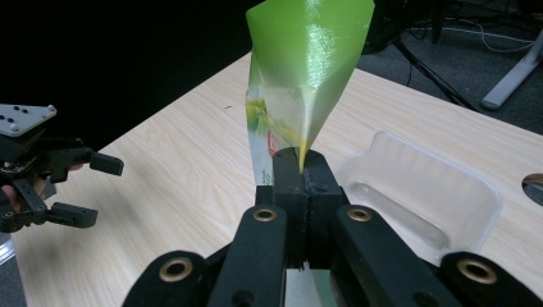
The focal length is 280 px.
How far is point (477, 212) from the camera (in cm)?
24.5
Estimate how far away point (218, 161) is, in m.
0.427
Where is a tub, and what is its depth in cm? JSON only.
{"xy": [415, 197], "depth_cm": 31.5}
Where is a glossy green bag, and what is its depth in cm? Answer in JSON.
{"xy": [301, 77], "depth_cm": 9.2}
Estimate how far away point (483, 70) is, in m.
1.311
